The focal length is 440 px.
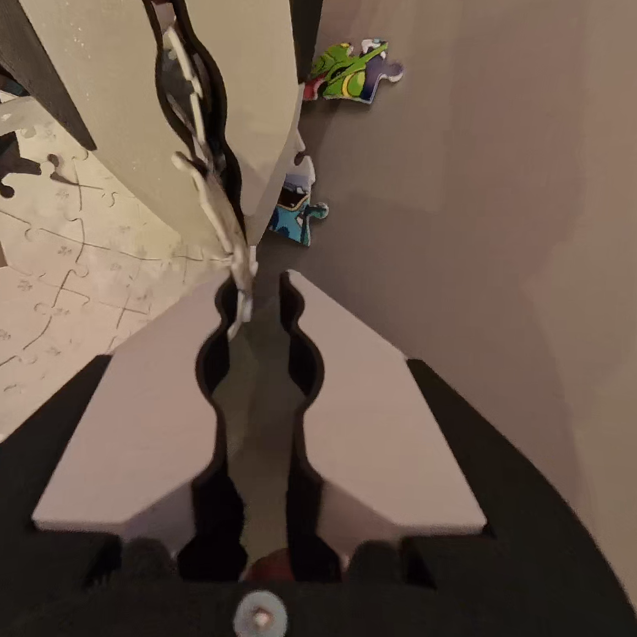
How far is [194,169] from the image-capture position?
0.12 m

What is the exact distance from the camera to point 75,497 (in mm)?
62

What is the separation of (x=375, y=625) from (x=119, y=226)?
0.17 metres

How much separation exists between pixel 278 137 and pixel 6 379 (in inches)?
5.03

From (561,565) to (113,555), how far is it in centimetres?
6.0

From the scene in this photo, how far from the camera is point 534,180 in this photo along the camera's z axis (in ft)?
0.45

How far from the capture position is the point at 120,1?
98mm

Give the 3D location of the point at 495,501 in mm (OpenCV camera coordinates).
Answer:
(26, 27, 71)

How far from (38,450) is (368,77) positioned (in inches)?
6.12

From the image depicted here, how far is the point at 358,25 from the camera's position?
6.70 inches

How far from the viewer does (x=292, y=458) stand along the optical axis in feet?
0.28

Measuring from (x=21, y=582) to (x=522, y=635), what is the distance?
6.1 centimetres

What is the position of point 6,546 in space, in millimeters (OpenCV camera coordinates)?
(-42, 31, 55)

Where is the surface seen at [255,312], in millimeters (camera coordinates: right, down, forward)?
(-26, -3, 172)

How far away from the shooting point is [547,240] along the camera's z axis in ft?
0.43

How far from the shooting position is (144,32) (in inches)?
4.07

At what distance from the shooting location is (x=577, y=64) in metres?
0.14
